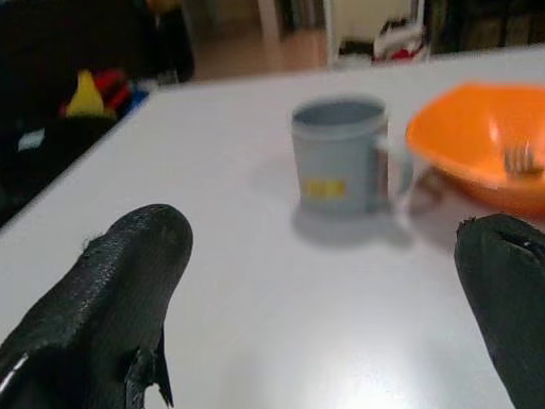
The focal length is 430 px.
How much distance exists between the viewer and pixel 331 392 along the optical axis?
0.239 m

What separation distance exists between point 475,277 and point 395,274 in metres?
0.222

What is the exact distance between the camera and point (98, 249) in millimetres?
78

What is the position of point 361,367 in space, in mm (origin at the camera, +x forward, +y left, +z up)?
(249, -52, -94)

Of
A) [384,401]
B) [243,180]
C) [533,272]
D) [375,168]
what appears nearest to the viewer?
[533,272]

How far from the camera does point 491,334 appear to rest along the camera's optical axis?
8.4 centimetres

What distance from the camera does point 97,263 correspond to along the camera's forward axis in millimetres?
72

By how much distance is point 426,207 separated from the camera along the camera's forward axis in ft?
1.159

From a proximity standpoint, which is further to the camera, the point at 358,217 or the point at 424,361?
the point at 358,217

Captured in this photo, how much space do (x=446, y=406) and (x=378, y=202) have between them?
17.5 cm

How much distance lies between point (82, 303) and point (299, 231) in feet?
0.986

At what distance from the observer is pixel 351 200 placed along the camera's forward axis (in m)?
0.351

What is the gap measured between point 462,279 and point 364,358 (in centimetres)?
17.1

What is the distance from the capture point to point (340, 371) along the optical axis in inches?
9.80

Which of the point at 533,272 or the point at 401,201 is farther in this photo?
the point at 401,201

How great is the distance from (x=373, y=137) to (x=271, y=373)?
0.179 meters

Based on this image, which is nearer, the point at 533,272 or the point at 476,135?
the point at 533,272

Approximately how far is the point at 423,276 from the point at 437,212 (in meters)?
0.070

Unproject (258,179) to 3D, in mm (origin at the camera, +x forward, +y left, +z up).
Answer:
(440, 14, 26)

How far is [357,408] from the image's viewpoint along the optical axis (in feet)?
0.752

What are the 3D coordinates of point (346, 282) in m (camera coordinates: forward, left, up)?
(0.307, -0.053, -0.055)

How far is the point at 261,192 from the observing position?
418 mm

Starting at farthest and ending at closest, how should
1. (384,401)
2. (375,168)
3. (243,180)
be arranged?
(243,180), (375,168), (384,401)
